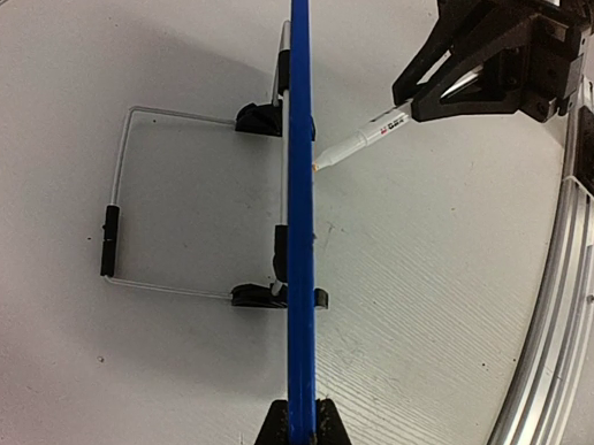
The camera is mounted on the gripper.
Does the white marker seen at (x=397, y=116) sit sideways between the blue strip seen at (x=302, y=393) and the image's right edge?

Yes

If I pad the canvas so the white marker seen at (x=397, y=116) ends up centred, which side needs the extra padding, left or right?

Right

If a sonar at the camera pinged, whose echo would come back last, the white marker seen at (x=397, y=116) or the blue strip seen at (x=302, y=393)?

The white marker

